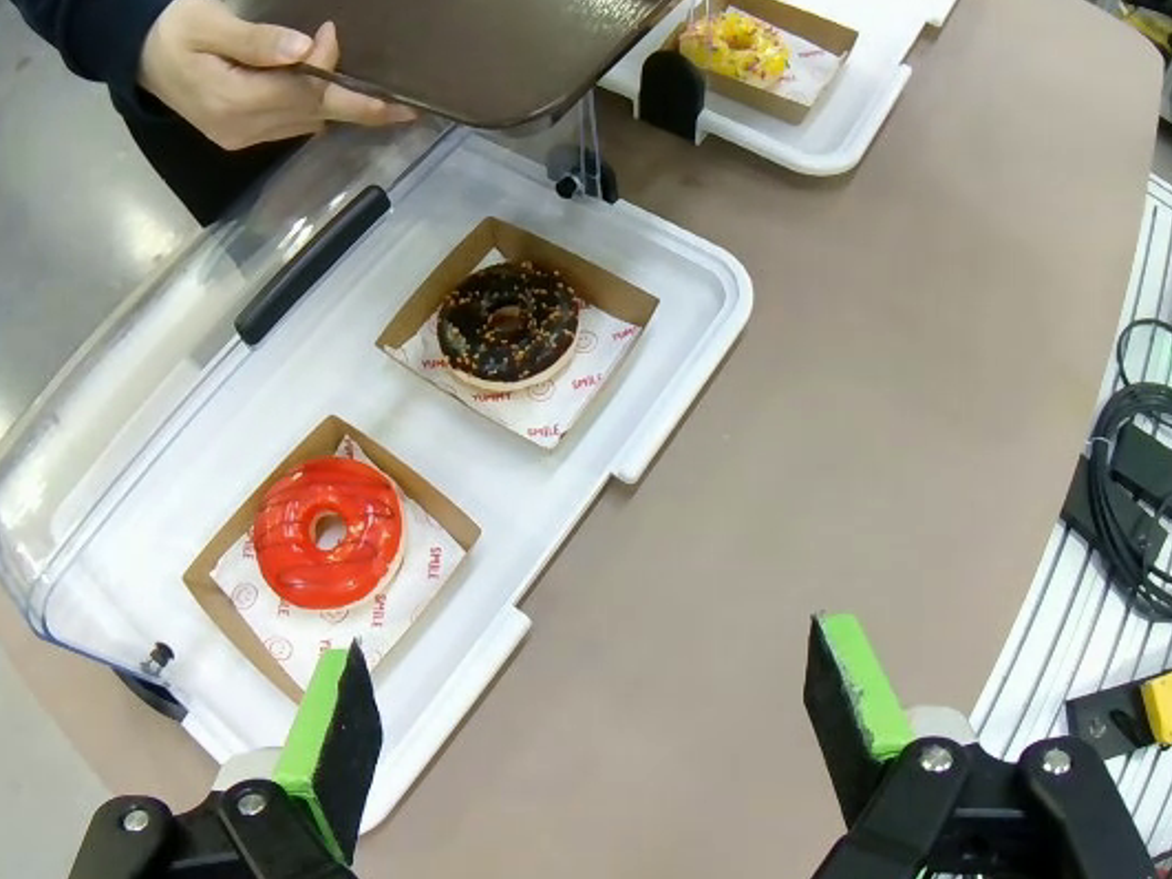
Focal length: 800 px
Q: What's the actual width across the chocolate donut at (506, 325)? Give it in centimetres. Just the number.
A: 9.1
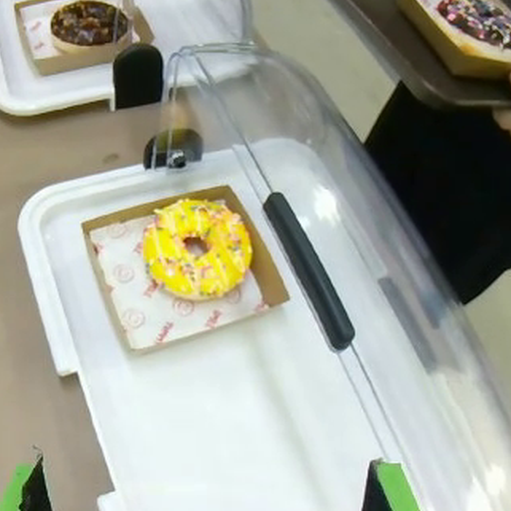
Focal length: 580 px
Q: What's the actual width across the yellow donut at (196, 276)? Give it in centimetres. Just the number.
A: 9.1
